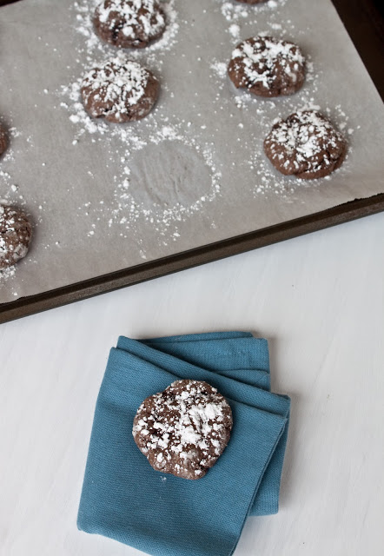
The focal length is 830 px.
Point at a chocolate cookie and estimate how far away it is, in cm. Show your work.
Pixel: (183, 428)
Opposite edges: (147, 458), (222, 396)
Apparent span = √((222 − 147)² + (458 − 396)²) = 97 px
Real span ≈ 6.4 cm
Depth = focal length × real span / apparent span = 830 × 6.4 / 97 = 54.8 cm
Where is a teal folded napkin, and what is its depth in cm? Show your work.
Pixel: (168, 495)
Opposite edges: (138, 549), (237, 332)
Apparent span = √((237 − 138)² + (549 − 332)²) = 239 px
Real span ≈ 15.9 cm
Depth = focal length × real span / apparent span = 830 × 15.9 / 239 = 55.2 cm
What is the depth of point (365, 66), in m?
0.661
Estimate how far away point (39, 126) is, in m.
0.650
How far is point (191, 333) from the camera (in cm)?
60.5
